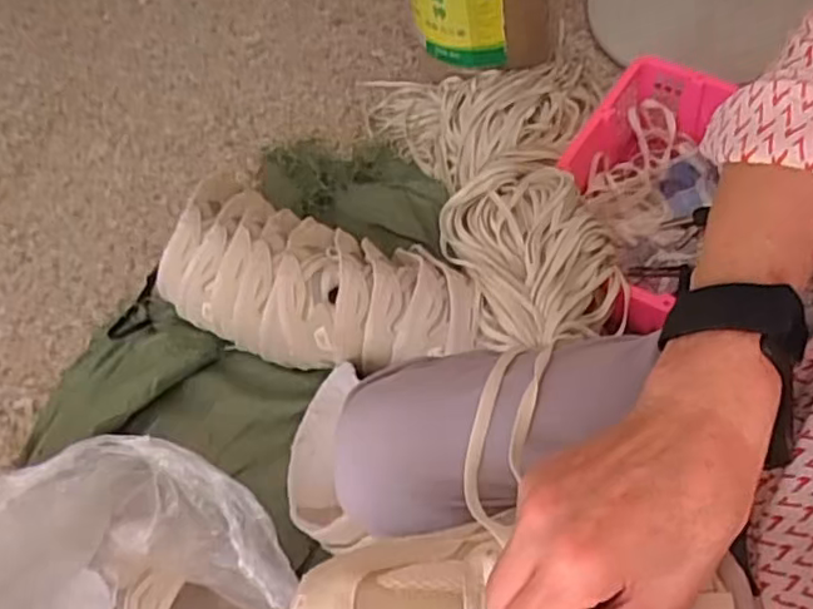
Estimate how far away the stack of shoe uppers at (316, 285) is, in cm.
89.4
